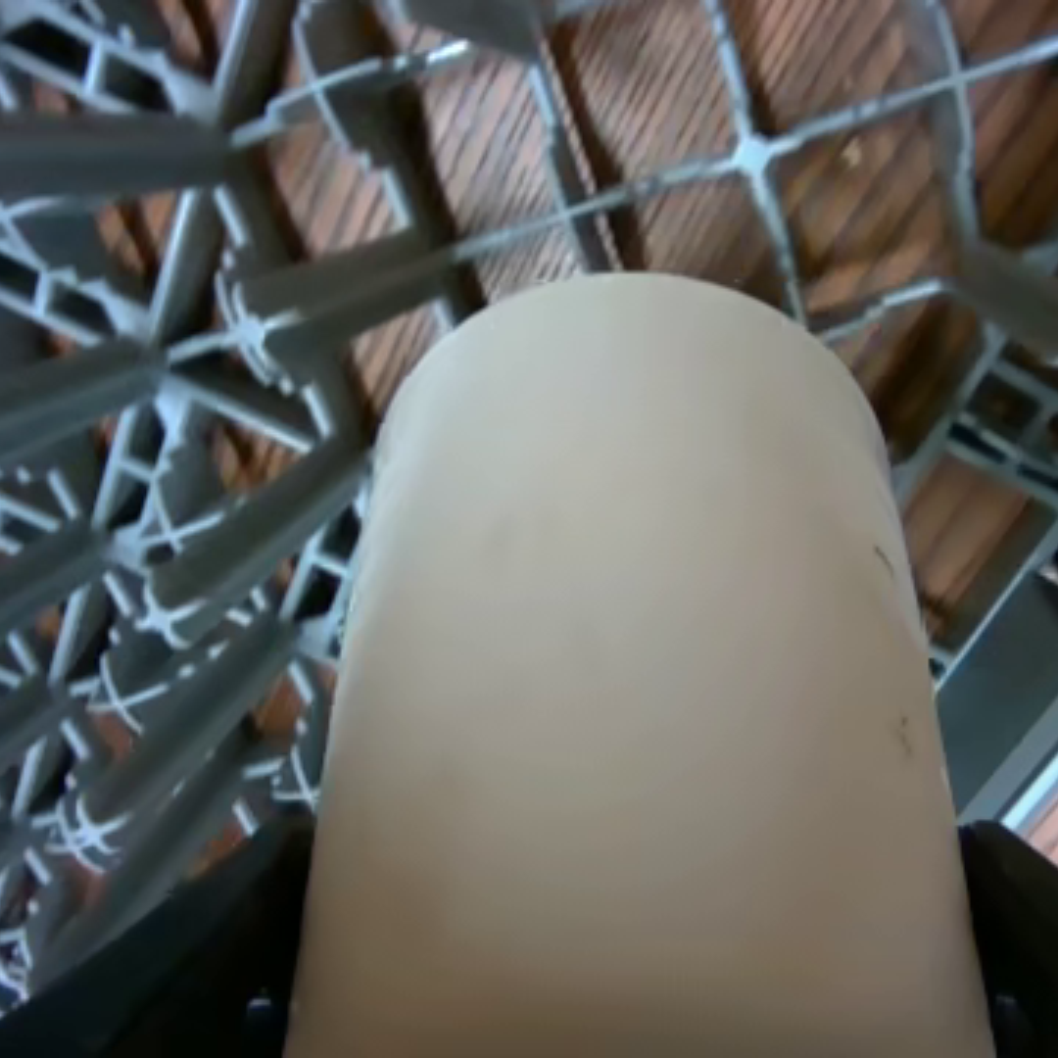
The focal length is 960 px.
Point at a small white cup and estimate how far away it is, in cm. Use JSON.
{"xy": [627, 677], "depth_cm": 7.7}
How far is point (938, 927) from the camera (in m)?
0.077
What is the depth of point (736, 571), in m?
0.083
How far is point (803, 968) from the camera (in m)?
0.068
